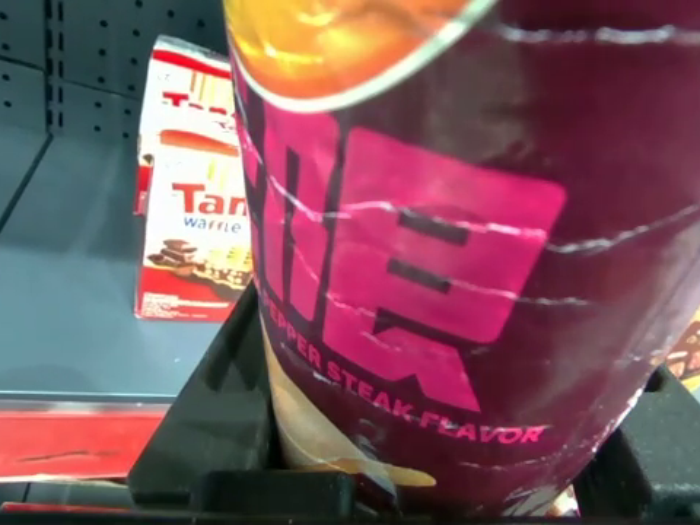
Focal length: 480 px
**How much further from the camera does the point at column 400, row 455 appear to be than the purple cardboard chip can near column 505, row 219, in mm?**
24

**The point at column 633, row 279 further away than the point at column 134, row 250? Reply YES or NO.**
NO.

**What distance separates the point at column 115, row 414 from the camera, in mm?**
262

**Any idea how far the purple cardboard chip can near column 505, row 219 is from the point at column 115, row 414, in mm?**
272

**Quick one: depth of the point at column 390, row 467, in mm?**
69

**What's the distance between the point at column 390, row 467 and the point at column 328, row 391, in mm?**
16

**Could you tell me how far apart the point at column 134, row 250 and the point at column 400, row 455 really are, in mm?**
328

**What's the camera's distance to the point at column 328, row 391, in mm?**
65

